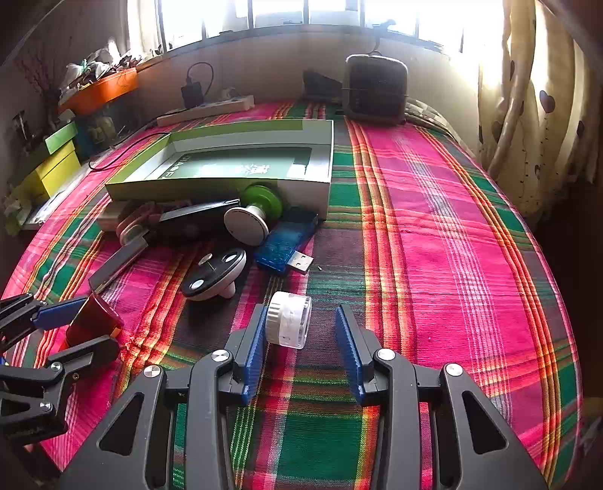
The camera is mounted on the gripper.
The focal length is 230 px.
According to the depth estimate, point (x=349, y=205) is 7.6 inches from the camera.
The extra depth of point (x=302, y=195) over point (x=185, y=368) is 3.7 inches.
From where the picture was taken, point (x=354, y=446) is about 3.1 inches away.
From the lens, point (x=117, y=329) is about 4.5 inches away.
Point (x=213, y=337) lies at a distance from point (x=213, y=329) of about 0.2 inches.
